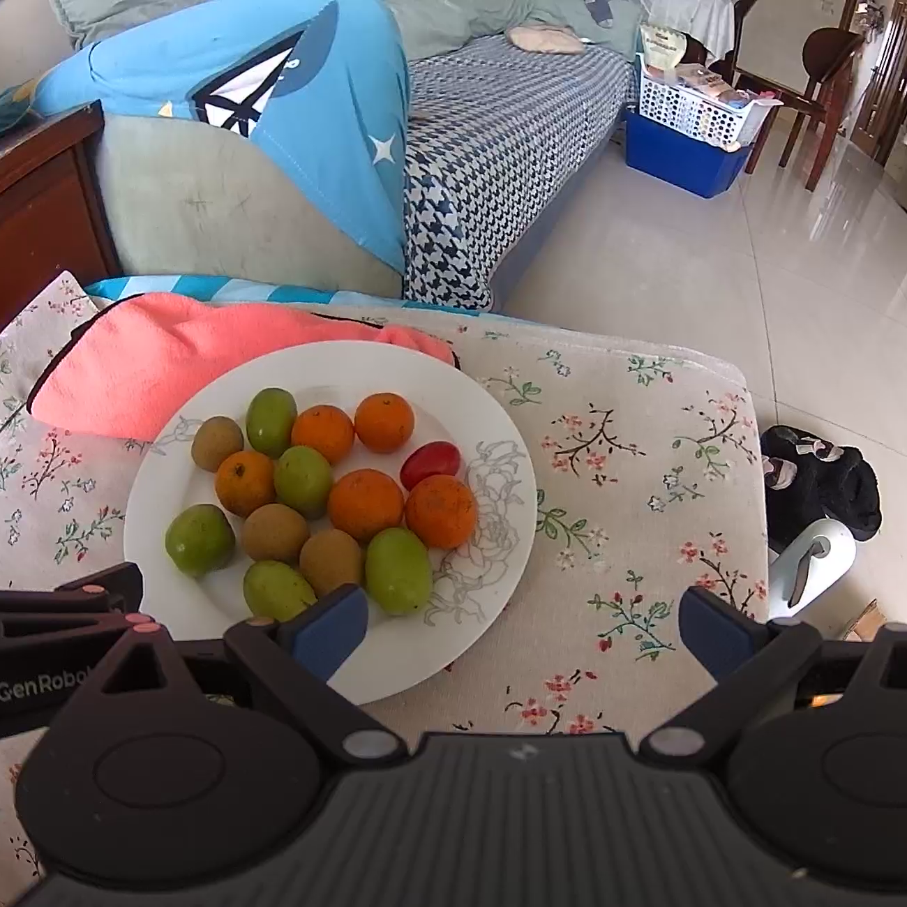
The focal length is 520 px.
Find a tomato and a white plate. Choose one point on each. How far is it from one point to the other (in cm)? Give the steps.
Tomato: pixel (438, 458), depth ≈ 24.0 cm
White plate: pixel (477, 578), depth ≈ 21.7 cm
Gap in the image plane ≈ 5.5 cm
Depth gap = 24.0 − 21.7 = 2.3 cm
Distance = √(gap in the image plane² + depth gap²) = √(5.5² + 2.3²) = 6.0 cm
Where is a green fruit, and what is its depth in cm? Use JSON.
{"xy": [201, 536], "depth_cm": 19.2}
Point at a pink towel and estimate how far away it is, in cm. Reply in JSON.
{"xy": [151, 351], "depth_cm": 26.1}
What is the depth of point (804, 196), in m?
1.72
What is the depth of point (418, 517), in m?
0.21
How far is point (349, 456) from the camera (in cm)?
25.2
